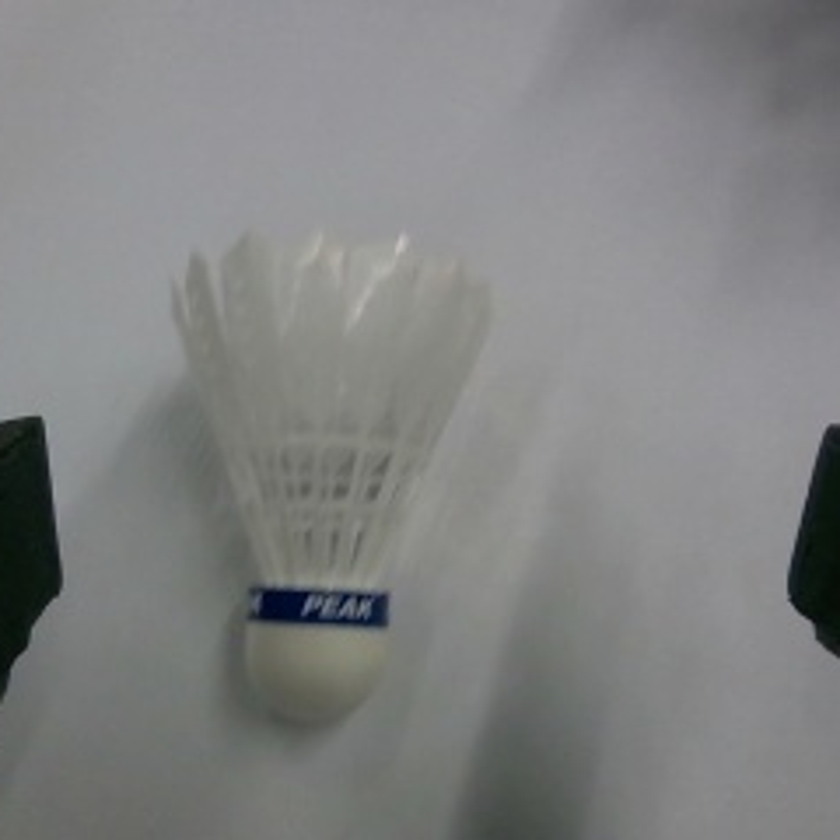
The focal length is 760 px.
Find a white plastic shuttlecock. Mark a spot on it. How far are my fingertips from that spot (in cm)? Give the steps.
Where the fingertips would meet: pixel (422, 464), depth ~ 11.2 cm
White plastic shuttlecock: pixel (334, 330), depth ~ 12.7 cm
Forward = object depth - fingertip depth = 12.7 - 11.2 = 1.5 cm
Right of the fingertips ~ -1.3 cm
Down from the fingertips ~ -2.1 cm
Total distance = sqrt(forward**2 + right**2 + down**2) = sqrt(1.5**2 + (-1.3)**2 + (-2.1)**2) = 2.9 cm
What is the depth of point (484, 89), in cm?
22.6
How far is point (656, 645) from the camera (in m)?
0.14
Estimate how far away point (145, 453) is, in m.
0.17
